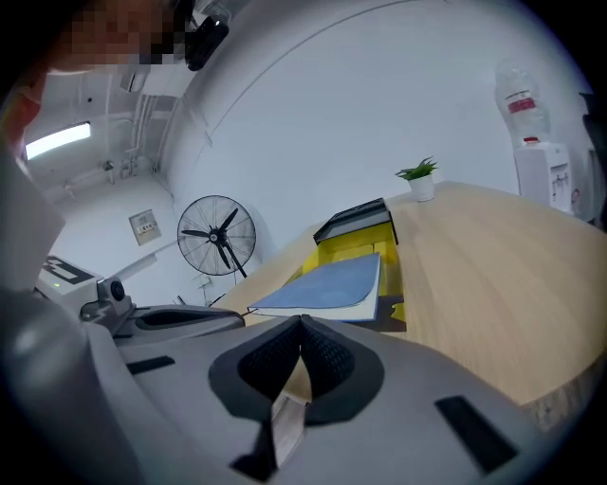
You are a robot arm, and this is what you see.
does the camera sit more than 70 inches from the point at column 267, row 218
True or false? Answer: false
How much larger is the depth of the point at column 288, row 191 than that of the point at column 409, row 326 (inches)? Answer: 37.7 inches
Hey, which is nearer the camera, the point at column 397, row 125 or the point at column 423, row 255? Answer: the point at column 423, row 255
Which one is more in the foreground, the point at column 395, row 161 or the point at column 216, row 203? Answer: the point at column 395, row 161
